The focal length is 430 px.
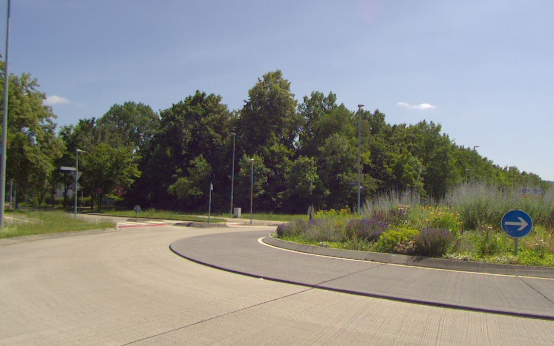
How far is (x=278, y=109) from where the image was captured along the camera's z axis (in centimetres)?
5505

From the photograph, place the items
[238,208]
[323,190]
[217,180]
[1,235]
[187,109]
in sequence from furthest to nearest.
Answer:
[187,109], [217,180], [323,190], [238,208], [1,235]

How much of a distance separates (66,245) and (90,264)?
4.00 metres

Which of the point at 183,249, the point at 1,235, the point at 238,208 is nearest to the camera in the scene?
the point at 183,249

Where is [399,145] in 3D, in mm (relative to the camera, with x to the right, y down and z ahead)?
(18516, -3989, 65343)

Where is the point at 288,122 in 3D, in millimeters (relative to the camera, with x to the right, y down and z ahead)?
(1458, -6308, 55474)

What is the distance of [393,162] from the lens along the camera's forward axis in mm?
58931

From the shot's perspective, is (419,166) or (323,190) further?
(419,166)

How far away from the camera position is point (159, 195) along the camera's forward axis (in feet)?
211

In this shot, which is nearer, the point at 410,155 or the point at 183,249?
the point at 183,249

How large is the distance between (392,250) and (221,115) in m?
53.9

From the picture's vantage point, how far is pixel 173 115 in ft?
191

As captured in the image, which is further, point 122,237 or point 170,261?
point 122,237

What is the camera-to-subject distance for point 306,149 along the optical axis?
56.5 metres

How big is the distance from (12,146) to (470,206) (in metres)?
44.3

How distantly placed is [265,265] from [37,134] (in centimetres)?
4425

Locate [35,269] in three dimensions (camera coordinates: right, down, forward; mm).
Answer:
(-4573, 1757, 7827)

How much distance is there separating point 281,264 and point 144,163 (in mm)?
54383

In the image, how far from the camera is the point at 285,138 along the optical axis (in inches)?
2188

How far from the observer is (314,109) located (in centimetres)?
5891

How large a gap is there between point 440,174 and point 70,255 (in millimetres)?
67499

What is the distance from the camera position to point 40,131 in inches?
1783

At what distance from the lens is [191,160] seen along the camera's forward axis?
53.2 m
